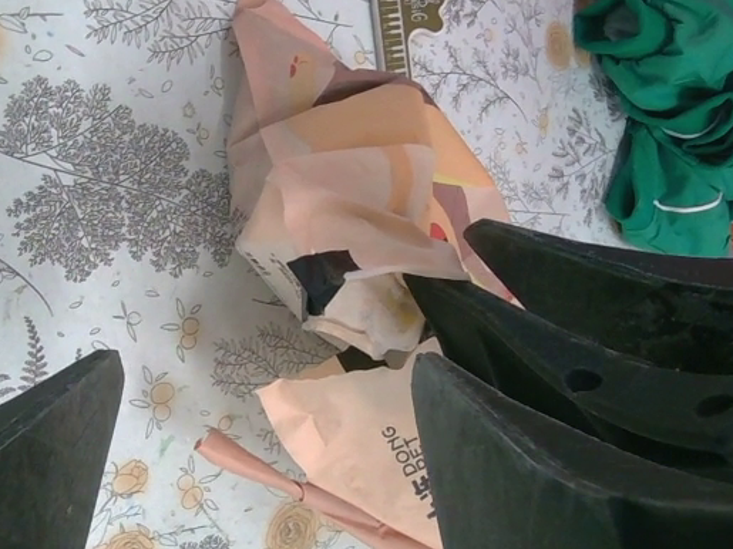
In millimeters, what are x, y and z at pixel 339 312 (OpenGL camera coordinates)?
(-10, -13, -207)

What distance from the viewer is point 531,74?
20.16 inches

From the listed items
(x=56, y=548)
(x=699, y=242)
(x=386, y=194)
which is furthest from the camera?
(x=699, y=242)

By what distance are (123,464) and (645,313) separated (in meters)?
0.23

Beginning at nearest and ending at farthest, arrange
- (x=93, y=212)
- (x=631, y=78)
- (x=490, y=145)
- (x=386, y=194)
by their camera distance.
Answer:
(x=386, y=194) → (x=93, y=212) → (x=490, y=145) → (x=631, y=78)

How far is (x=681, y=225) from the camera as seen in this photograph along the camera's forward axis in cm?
61.0

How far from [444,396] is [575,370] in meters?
0.06

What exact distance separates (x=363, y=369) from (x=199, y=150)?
0.14 meters

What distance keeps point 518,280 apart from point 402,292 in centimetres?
4.4

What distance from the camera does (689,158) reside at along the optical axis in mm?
608

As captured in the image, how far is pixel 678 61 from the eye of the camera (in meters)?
0.53

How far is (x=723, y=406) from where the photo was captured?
0.14m

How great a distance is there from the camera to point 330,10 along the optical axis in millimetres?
362

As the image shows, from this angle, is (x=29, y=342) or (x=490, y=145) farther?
(x=490, y=145)

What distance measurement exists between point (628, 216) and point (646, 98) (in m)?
0.10

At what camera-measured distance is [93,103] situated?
265 millimetres

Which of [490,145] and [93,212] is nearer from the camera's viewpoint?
[93,212]

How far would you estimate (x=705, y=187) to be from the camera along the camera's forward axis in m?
0.61

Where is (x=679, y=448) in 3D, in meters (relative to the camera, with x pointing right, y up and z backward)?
(0.066, -0.037, -0.141)

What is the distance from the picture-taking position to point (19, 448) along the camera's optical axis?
0.08 m

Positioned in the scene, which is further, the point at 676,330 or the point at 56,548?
the point at 676,330

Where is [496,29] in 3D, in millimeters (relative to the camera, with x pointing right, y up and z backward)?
(94, 183, -477)

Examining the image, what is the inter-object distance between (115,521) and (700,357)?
25.5 centimetres
